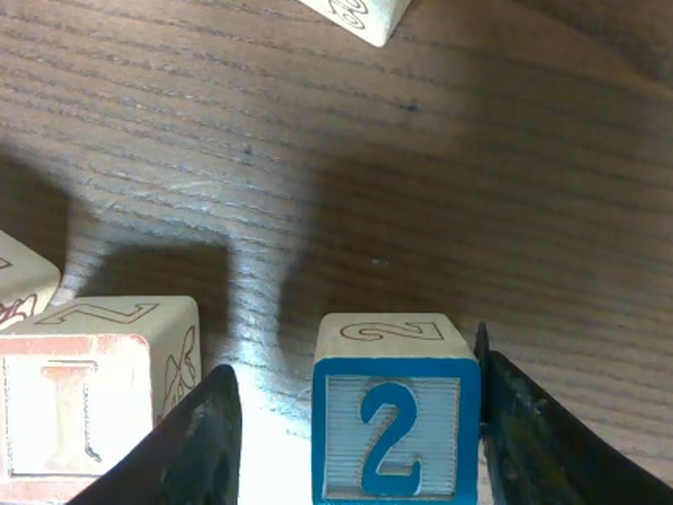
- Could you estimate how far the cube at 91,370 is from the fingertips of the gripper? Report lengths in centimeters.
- approx 4.6 cm
